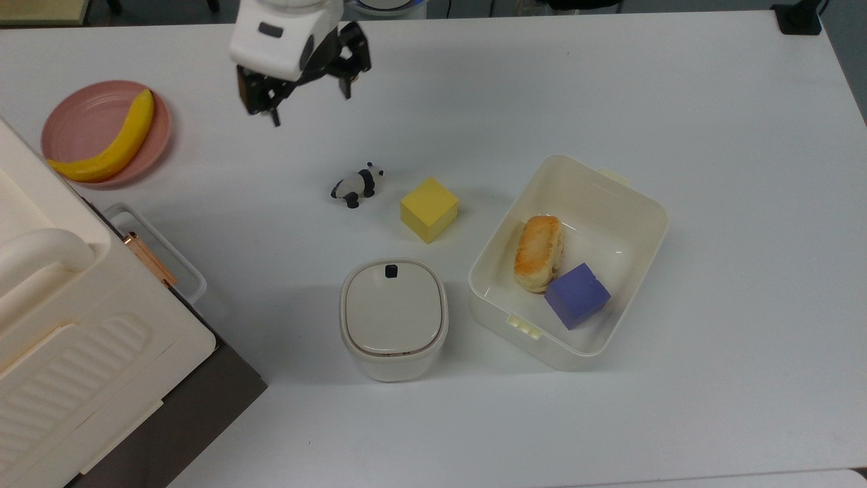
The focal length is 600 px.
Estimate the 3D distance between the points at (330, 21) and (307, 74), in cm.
11.4
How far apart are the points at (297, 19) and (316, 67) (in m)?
0.088
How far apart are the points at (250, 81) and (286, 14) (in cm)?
12.0
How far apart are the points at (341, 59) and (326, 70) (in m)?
0.049
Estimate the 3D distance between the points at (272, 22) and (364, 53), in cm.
15.4
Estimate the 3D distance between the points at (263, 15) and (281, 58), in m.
0.041
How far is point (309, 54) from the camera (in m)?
0.548
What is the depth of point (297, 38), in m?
0.528
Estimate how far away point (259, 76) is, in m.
0.635
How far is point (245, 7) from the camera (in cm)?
52.7
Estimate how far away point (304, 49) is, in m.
0.532
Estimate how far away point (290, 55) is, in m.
0.527
